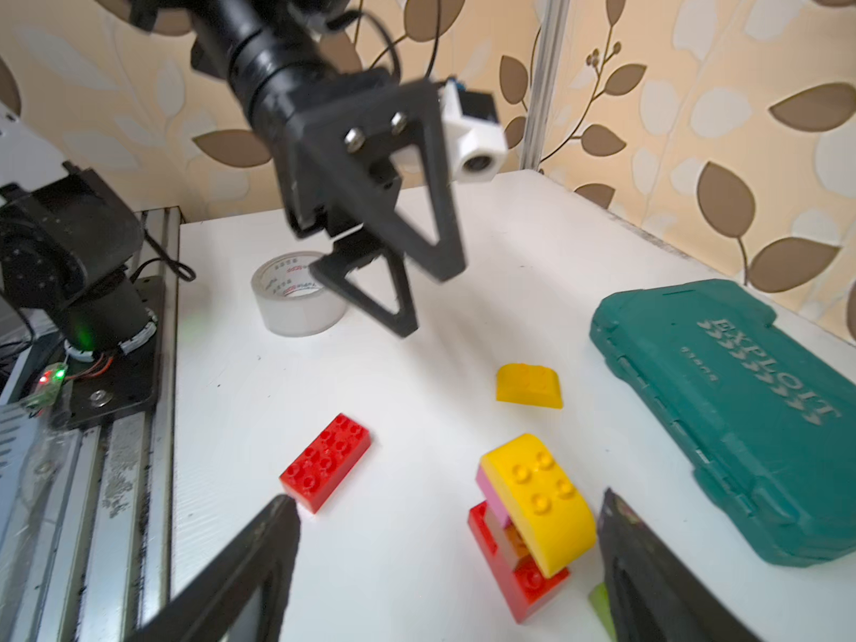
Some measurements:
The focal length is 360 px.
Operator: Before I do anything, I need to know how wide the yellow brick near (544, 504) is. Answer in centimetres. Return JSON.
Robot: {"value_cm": 3.7}
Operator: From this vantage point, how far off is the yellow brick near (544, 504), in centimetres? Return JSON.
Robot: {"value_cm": 18.3}
